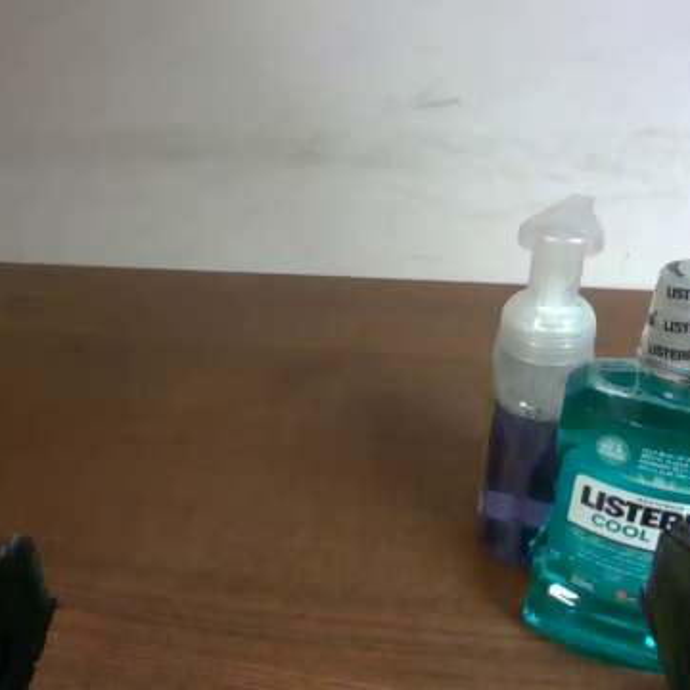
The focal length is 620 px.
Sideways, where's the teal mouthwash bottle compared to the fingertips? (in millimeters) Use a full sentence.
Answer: The lateral shift required before the jaws line up with the teal mouthwash bottle is 112 millimetres right.
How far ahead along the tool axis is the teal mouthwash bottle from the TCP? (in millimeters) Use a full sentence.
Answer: In the gripper's forward direction, the gap from the tips to the teal mouthwash bottle measures 102 millimetres.
